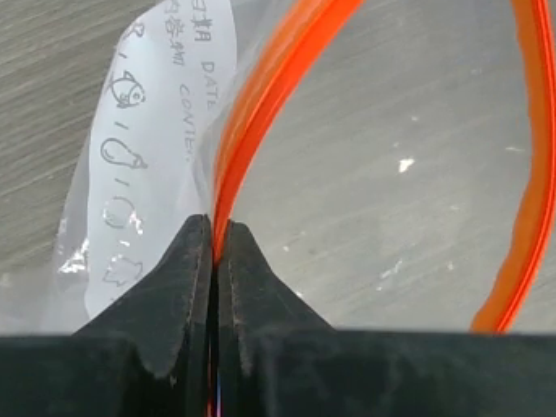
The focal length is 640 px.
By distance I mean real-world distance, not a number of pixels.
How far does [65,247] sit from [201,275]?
260 mm

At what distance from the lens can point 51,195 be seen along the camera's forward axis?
346 mm

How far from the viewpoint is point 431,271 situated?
14.72 inches

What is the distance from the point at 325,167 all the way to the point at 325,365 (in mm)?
331

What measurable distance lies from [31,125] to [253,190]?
0.130 meters

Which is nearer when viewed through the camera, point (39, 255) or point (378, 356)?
point (378, 356)

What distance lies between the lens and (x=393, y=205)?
36.9 cm

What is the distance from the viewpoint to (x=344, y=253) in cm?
36.7

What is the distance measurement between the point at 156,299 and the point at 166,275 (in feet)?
0.038

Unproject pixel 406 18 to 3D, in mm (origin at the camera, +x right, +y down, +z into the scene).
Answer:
(73, -109, 365)

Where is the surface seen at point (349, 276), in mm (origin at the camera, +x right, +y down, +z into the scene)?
(39, 38, 368)

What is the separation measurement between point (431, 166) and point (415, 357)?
0.346 m

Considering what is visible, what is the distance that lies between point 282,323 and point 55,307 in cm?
29.1

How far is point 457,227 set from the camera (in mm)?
374

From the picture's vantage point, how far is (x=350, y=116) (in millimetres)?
364

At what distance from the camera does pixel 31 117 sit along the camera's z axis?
0.343m

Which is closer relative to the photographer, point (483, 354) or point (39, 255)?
point (483, 354)

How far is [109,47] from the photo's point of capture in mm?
346

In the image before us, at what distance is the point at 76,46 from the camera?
344 mm

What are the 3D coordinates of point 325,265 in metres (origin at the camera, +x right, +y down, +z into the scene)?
(0.026, 0.031, 0.366)
